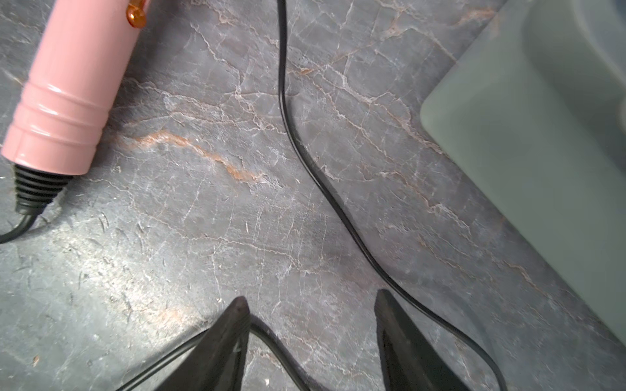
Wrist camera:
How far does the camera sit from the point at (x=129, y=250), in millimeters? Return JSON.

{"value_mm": 146}

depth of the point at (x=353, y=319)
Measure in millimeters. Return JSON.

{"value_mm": 162}

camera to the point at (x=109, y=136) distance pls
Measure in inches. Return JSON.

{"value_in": 5.8}

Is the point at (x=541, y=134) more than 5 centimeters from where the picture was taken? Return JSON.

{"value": true}

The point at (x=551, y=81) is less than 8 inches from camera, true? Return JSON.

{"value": true}

